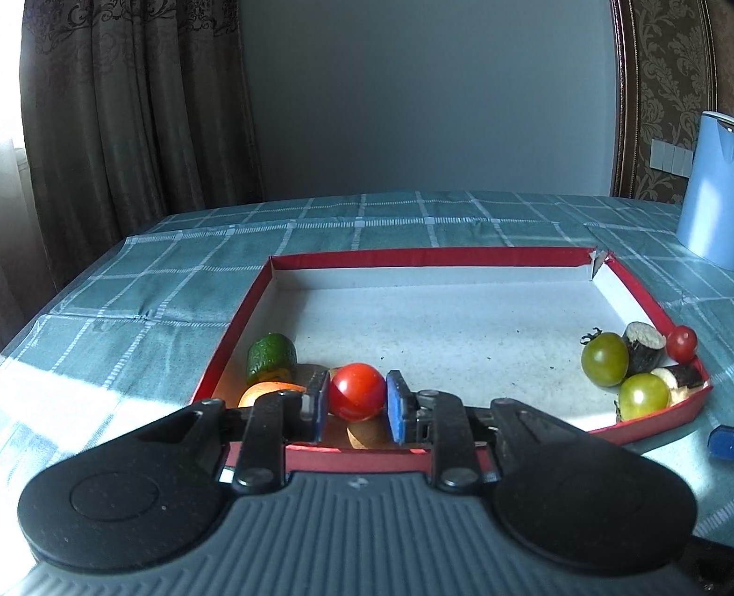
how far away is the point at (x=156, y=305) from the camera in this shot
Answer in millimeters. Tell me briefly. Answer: The point at (x=156, y=305) has a depth from the camera of 300 mm.
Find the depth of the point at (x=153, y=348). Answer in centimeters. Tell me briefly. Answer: The point at (x=153, y=348) is at a depth of 24.7 cm.
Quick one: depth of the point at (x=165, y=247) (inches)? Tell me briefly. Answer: From where the picture was taken, the point at (x=165, y=247) is about 17.1 in away.
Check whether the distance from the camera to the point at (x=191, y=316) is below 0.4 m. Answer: yes
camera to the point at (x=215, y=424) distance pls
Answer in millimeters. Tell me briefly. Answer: The point at (x=215, y=424) has a depth from the camera of 80 mm.
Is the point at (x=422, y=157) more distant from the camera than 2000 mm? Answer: no
